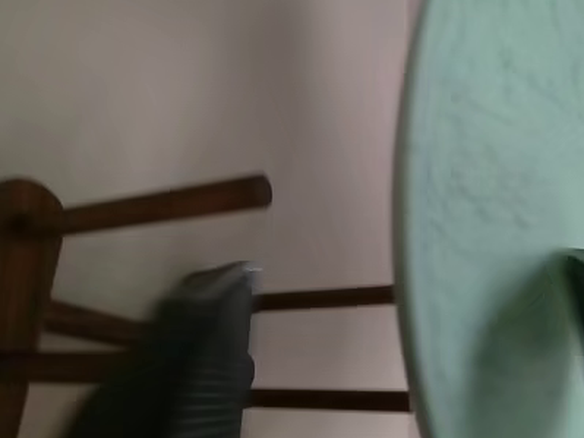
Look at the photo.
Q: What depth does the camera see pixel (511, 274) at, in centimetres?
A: 9.1 cm from the camera.
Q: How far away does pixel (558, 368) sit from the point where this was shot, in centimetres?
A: Around 9.2 cm.
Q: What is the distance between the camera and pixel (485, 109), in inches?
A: It's roughly 3.4 in from the lens.
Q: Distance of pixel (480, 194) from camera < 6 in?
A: yep
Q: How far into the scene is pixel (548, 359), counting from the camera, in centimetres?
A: Somewhere near 9.2 cm.
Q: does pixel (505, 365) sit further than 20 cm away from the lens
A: nope
